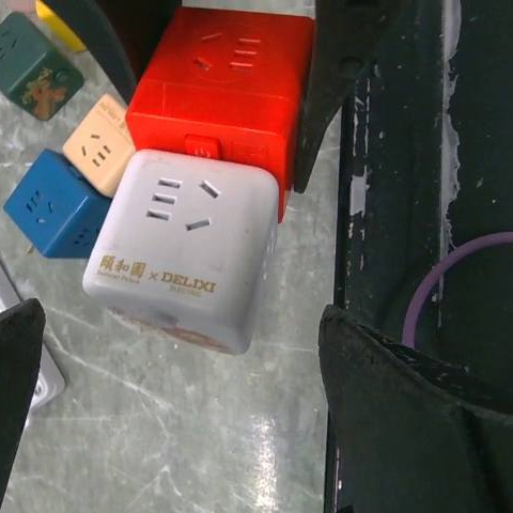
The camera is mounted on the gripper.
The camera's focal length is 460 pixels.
**Question:** If the wrist camera were rolled a half turn about its viewing axis before the shot, which side of the red plug located at (215, 106) would the blue cube plug located at (55, 205) appear on, right or left?
**Answer:** Right.

**Question:** Should the photographer's focus distance for the blue cube plug located at (55, 205) be set farther or nearer compared with that for the red plug located at (215, 106)?
**Answer:** Farther.

**Question:** Which fits the blank to make this false, closer to or farther from: 'the red plug located at (215, 106) is ___ the camera than the blue cube plug located at (55, 205)'?
**Answer:** Farther from.

**Question:** When the red plug located at (215, 106) and the blue cube plug located at (55, 205) are slid together sideways, which edge of the blue cube plug located at (55, 205) makes contact, left or right?
**Answer:** Right.

